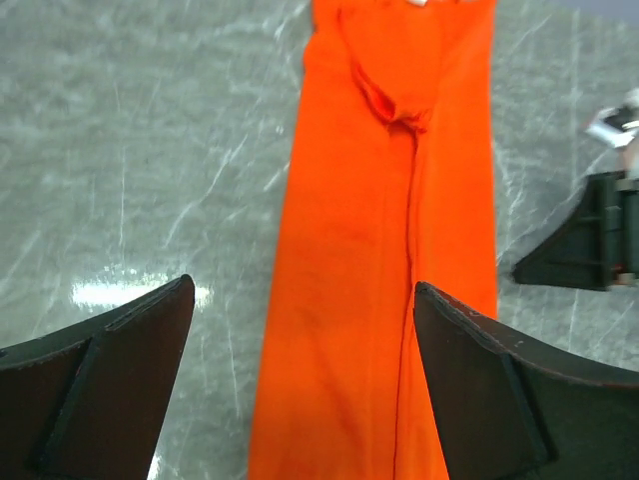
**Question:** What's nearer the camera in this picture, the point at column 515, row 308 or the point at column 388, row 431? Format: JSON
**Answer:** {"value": "point at column 388, row 431"}

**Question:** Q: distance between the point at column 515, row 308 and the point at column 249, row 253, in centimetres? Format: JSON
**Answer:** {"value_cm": 28.7}

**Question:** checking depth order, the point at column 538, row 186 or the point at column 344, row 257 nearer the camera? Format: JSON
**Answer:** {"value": "point at column 344, row 257"}

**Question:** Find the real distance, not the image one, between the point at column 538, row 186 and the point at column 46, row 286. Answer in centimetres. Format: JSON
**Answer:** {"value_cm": 51.6}

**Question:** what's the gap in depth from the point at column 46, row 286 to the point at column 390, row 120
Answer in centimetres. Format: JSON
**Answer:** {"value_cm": 10.3}

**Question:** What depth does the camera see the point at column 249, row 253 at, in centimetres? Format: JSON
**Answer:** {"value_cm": 34.9}

